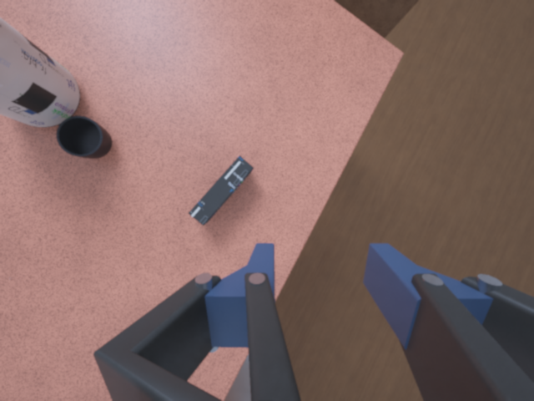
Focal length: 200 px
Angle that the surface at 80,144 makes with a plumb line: 90 deg
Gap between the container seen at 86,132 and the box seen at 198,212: 11.5cm
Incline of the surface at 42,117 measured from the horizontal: 90 deg
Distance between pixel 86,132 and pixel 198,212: 15.6cm
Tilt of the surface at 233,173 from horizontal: 0 deg
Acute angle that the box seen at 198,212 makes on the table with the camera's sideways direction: 50 deg
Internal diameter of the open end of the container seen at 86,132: 3.8cm
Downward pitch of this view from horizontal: 81 deg
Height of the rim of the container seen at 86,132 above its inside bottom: 1.6cm
